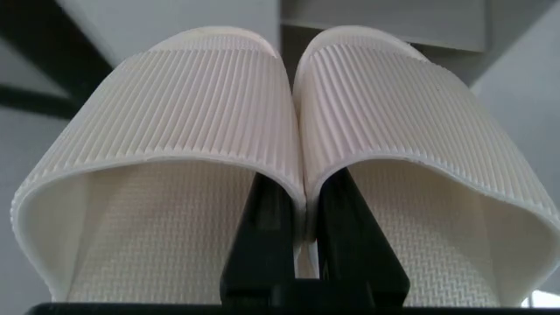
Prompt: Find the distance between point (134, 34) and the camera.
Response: 32 centimeters

